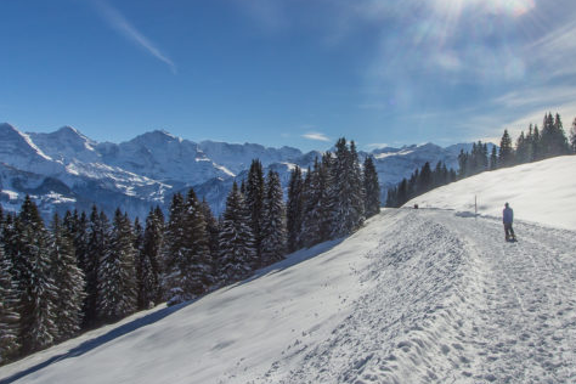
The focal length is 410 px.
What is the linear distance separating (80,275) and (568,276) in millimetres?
44332

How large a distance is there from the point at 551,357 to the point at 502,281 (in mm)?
5363

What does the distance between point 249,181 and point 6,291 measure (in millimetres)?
25612

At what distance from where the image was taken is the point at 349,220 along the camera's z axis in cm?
5363

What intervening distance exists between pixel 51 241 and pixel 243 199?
60.1 ft

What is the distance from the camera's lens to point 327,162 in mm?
58650

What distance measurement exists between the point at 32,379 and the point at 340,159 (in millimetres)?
39106

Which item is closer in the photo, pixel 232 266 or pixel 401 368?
pixel 401 368

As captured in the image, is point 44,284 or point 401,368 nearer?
point 401,368

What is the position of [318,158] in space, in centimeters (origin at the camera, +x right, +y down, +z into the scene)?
(557, -529, 6475)

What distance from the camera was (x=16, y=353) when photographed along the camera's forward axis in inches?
1496

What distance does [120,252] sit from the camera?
48.2m

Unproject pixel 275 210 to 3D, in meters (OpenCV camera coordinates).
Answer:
(-0.99, 2.35, 52.14)

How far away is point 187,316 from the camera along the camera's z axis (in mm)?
27166

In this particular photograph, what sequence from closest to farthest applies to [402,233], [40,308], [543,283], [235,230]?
[543,283]
[402,233]
[40,308]
[235,230]

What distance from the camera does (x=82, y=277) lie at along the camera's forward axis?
1766 inches

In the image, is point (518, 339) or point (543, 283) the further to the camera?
point (543, 283)

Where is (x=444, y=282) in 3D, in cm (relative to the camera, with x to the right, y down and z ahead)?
(459, 263, 1131)

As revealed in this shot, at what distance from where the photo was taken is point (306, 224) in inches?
2317

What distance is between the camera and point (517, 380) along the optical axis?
18.3ft

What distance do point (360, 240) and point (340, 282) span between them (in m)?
19.6

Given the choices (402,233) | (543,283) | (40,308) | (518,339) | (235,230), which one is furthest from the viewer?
(235,230)

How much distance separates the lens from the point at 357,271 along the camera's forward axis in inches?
910
